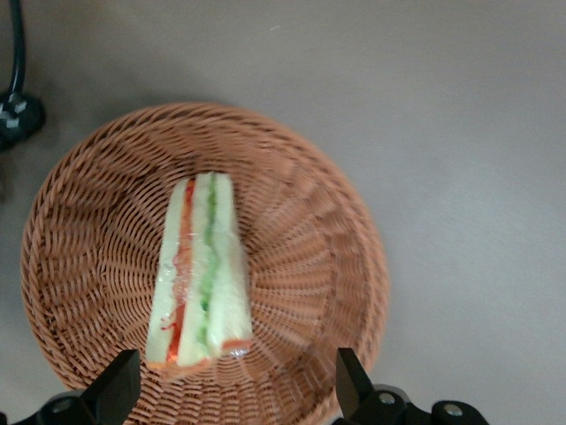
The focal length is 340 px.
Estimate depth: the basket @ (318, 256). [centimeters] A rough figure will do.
30 centimeters.
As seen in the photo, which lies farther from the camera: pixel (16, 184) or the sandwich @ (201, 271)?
Pixel (16, 184).
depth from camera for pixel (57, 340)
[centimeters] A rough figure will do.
28 centimeters.
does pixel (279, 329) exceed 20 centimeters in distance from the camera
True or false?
True.
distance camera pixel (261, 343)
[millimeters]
313 millimeters.
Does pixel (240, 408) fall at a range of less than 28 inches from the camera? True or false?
True.
